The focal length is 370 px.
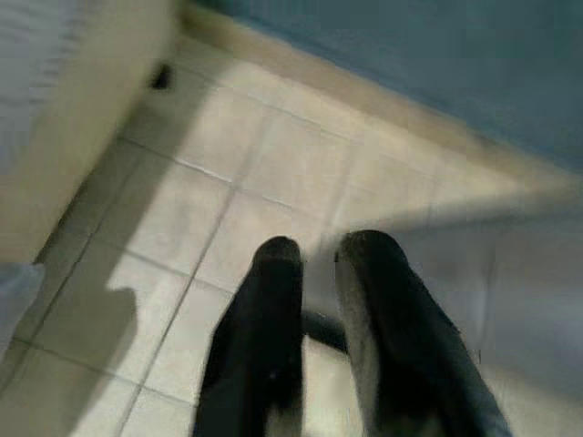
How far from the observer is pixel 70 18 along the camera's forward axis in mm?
410

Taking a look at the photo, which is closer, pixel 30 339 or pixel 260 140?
pixel 30 339

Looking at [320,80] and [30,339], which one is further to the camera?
[320,80]

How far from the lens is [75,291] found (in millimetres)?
595

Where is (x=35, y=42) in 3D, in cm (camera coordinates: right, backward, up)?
(-26.7, -37.3, 18.2)

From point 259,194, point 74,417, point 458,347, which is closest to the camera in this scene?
point 458,347

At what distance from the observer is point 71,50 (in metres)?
0.429

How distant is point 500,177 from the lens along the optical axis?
842 millimetres

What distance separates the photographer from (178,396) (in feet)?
1.924

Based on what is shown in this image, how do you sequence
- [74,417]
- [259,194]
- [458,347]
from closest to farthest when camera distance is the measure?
[458,347]
[74,417]
[259,194]

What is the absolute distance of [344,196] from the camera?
741mm

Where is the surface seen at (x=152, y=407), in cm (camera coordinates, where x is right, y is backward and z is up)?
(-22.5, -57.7, -29.9)

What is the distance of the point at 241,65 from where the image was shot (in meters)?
0.789

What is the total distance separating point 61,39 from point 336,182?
50.2cm

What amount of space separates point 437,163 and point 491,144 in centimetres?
13.5

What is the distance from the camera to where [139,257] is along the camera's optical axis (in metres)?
0.634

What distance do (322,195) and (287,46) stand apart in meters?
0.302

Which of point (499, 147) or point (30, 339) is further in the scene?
point (499, 147)

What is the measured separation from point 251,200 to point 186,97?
262mm

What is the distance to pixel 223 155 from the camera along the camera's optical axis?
2.381ft

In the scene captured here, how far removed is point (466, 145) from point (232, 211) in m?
0.552

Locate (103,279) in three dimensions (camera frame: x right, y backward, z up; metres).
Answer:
(-0.318, -0.608, -0.101)

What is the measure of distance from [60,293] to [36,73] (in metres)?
0.358
